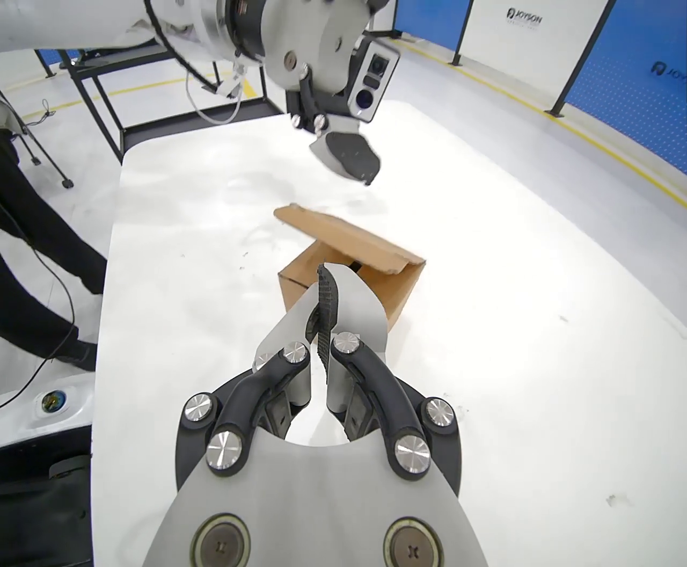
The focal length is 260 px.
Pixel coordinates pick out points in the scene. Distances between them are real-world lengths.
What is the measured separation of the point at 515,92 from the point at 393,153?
114.51 inches

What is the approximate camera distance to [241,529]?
1.92 inches

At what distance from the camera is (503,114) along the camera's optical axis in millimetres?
1964

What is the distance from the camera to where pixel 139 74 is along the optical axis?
2473 mm

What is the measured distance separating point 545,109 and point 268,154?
9.440ft

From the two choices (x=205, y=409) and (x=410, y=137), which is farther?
(x=410, y=137)

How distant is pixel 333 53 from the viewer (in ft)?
0.540

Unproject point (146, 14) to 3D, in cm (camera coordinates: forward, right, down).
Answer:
(19.1, -14.4, -21.7)

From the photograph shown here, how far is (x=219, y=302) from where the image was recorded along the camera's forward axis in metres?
0.271

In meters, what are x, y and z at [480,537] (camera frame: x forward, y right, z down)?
(0.159, 0.106, 0.174)

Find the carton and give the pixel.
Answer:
(349, 237)

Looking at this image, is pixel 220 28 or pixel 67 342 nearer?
pixel 220 28

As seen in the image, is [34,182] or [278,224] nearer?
[278,224]

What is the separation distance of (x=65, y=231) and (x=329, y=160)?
0.993 m

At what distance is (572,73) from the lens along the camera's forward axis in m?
1.818

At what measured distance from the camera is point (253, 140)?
0.465 m

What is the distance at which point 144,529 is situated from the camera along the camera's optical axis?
167 mm

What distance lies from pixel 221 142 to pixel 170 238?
0.238 m
